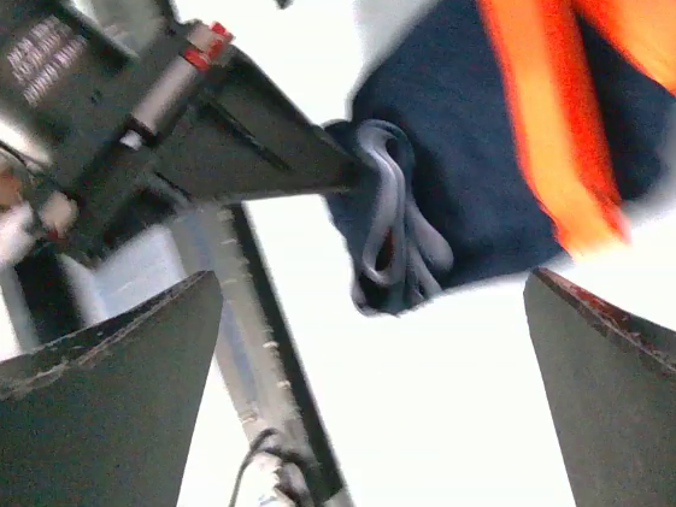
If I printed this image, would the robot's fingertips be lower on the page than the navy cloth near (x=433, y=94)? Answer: yes
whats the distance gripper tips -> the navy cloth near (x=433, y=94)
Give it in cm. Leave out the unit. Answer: 9.0
